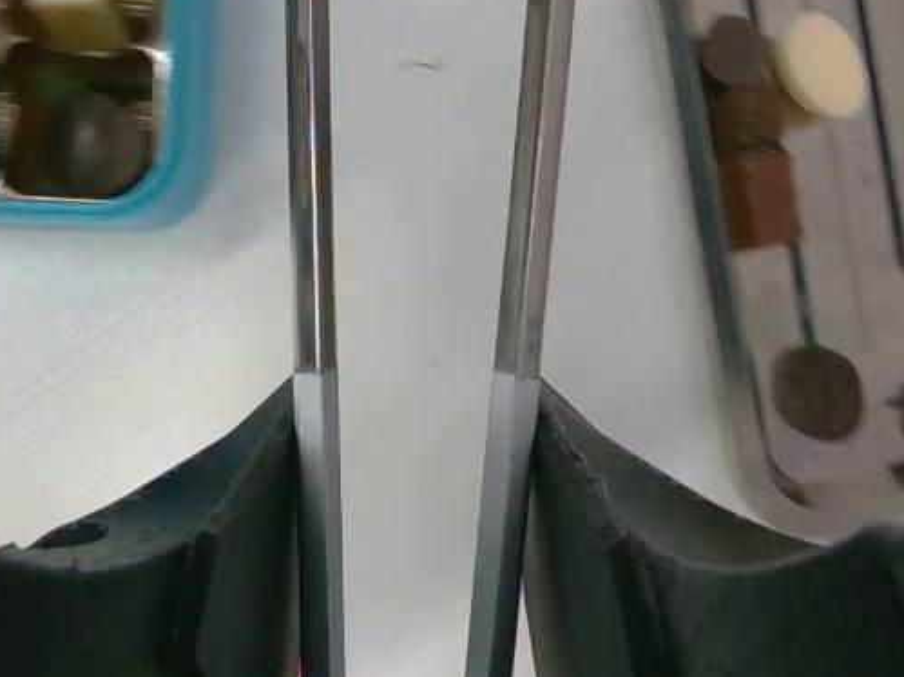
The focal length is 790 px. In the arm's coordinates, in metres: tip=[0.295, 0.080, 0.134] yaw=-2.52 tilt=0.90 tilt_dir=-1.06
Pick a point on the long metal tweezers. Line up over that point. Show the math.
Long metal tweezers: at (520, 386)
Where the gripper would land: (369, 347)
Error right in the image ~ 0.012 m
Error up in the image ~ 0.003 m
Image right, in the arm's axes = (cos(yaw), sin(yaw)) = (cos(-2.52), sin(-2.52)) = (-0.813, -0.582)
Image up, in the arm's axes = (-sin(yaw), cos(yaw)) = (0.582, -0.813)
Move = error right * image right + error up * image up = 0.012 * (-0.813, -0.582) + 0.003 * (0.582, -0.813) = (-0.008, -0.009) m
New position = tip + move = (0.295, 0.080) + (-0.008, -0.009) = (0.287, 0.071) m
Length of the move = sqrt((-0.008)**2 + (-0.009)**2) = 0.012 m
Lined up already (within 0.02 m)? 0.012 < 0.02, so yes
